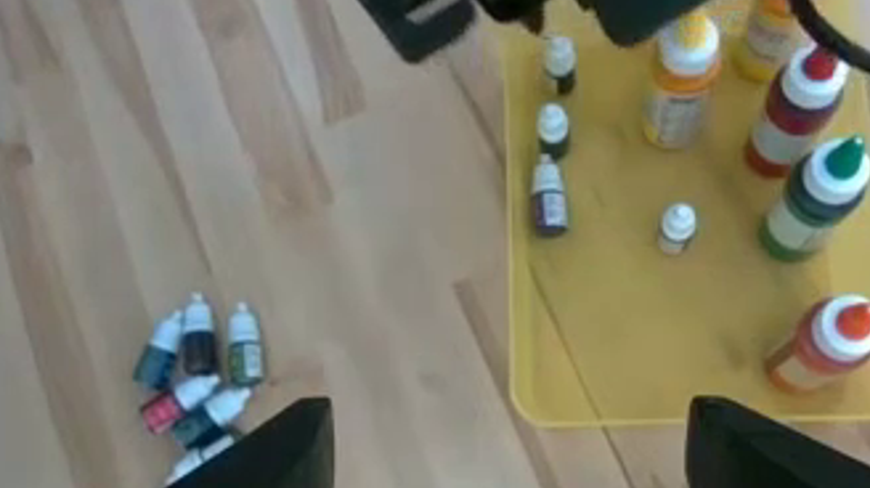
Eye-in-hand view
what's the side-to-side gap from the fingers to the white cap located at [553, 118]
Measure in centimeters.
I'd say 4.8 centimeters right.

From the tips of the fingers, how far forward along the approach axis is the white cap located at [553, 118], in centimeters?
Close to 38.8 centimeters.

